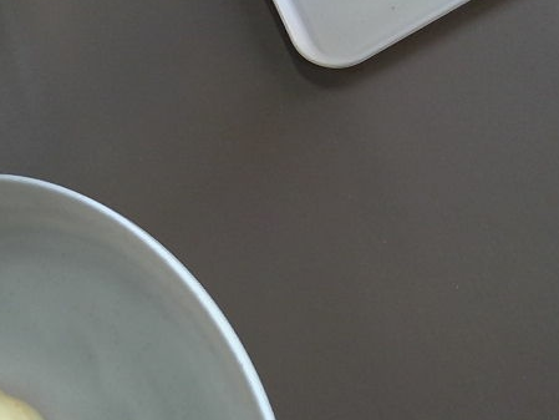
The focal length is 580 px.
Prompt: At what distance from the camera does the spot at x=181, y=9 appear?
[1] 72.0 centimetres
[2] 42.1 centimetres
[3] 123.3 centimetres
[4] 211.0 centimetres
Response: [2]

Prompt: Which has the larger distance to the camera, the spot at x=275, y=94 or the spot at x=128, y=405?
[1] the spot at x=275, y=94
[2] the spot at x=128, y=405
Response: [1]

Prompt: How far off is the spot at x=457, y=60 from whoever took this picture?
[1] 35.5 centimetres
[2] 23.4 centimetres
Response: [1]

